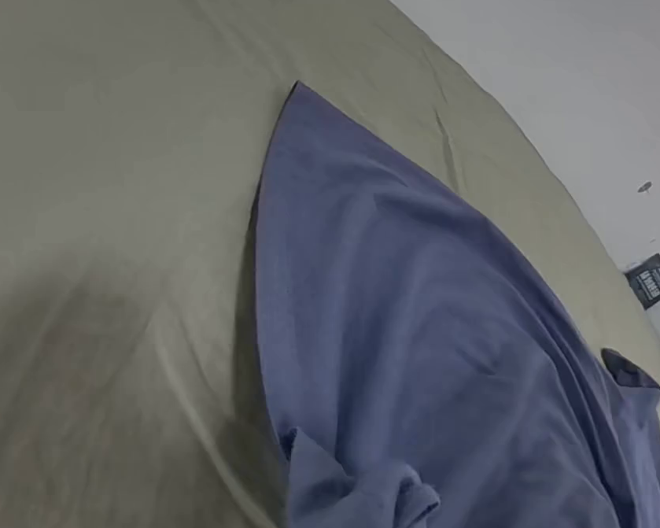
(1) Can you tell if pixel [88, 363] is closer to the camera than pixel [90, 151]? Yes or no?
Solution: Yes
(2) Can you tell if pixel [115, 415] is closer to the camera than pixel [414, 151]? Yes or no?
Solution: Yes
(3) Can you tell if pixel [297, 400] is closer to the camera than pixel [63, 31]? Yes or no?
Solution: Yes
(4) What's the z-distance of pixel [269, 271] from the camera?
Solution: 7.3 inches
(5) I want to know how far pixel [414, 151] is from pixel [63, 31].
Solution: 10.7 inches
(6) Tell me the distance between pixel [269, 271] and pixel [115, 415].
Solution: 3.5 inches
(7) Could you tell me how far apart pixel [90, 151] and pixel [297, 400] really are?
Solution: 5.0 inches
